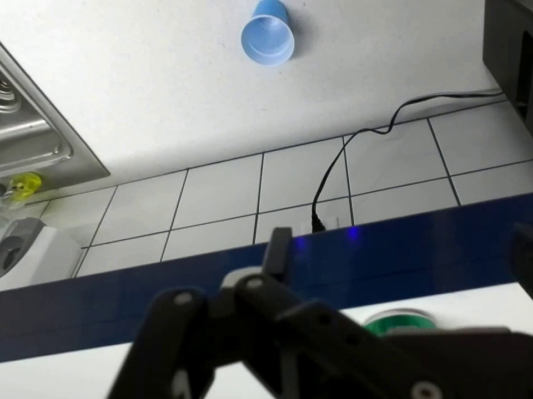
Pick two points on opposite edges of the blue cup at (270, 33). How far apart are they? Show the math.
True size ~ 8.8 cm
Opposite edges: (241, 33), (292, 33)
Size in the image = 292 - 241 = 51 px
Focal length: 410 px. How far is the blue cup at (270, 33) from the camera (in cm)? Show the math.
Distance = focal length * true size / size in the image = 410 * 8.8 / 51 = 70.7 cm
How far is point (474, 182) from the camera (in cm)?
77.9
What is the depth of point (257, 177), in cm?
94.5
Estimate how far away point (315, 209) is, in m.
0.81
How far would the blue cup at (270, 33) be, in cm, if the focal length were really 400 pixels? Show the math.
Distance = focal length * true size / size in the image = 400 * 8.8 / 51 = 69.0 cm
